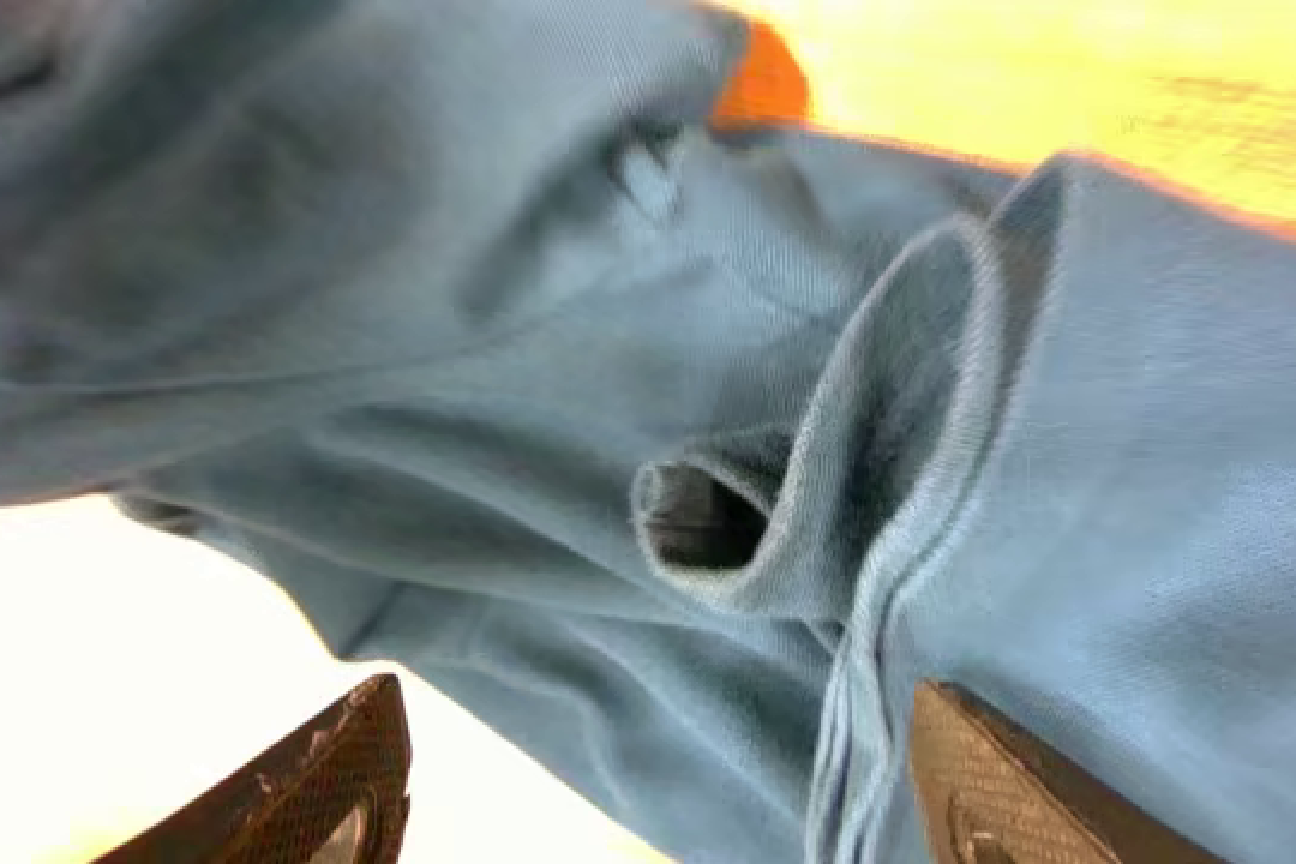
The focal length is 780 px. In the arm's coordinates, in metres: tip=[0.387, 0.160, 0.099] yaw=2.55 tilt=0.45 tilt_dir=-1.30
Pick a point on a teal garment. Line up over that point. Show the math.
Teal garment: at (702, 430)
Going straight down, the gripper lands at: (822, 517)
Error right in the image ≈ -0.031 m
Error up in the image ≈ 0.020 m
Image right, in the arm's axes = (cos(yaw), sin(yaw)) = (cos(2.55), sin(2.55)) = (-0.830, 0.558)
Image up, in the arm's axes = (-sin(yaw), cos(yaw)) = (-0.558, -0.830)
Move = error right × image right + error up × image up = -0.031 × (-0.830, 0.558) + 0.020 × (-0.558, -0.830) = (0.015, -0.034) m
Target = tip + move = (0.387, 0.160) + (0.015, -0.034) = (0.402, 0.126) m
Distance to move = √(0.015² + (-0.034)²) = 0.037 m
Already lined up (within 0.02 m)? 0.037 ≥ 0.02, so no
